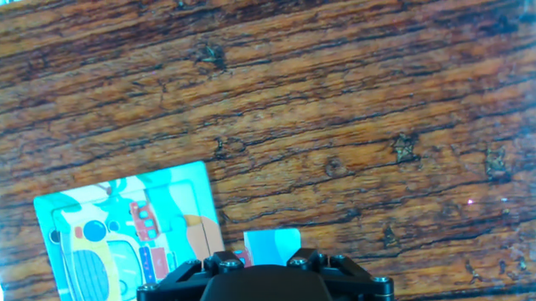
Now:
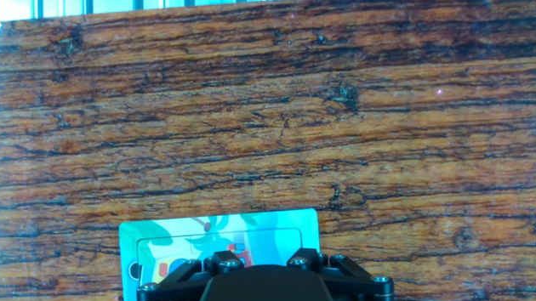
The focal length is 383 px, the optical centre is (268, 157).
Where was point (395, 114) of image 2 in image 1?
[259, 66]
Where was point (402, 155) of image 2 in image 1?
[270, 102]
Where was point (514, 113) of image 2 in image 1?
[363, 49]
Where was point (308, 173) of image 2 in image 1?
[192, 130]
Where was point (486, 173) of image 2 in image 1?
[344, 107]
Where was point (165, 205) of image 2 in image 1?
[70, 177]
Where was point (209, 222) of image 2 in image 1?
[110, 186]
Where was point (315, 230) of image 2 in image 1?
[205, 180]
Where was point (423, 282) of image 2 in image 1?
[303, 208]
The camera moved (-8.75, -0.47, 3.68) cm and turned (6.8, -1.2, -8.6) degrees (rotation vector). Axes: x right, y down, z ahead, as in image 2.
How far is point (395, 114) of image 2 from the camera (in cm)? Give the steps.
Match in image 1: (259, 66)
Lens distortion: small
Without the rotation = (259, 66) rotated by (-6.8, 1.2, 8.6) degrees = (277, 113)
Disparity in x = 277 - 395 = -118 px
Pixels from centre = 277 - 268 = 9 px
Depth = (focal length * move right - pixels from centre * move ahead) / disparity = (383 * (-8.75) - 9 * 3.68) / (-118) = (-3351.25 - 33.12) / (-118) = -3384.37 / (-118) = 28.7 cm
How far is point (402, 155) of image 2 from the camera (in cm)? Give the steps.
Match in image 1: (270, 102)
Lens distortion: small
Without the rotation = (270, 102) rotated by (-6.8, 1.2, 8.6) degrees = (283, 149)
Disparity in x = 283 - 402 = -119 px
Pixels from centre = 283 - 268 = 15 px
Depth = (focal length * move right - pixels from centre * move ahead) / disparity = (383 * (-8.75) - 15 * 3.68) / (-119) = (-3351.25 - 55.2) / (-119) = -3406.45 / (-119) = 28.6 cm
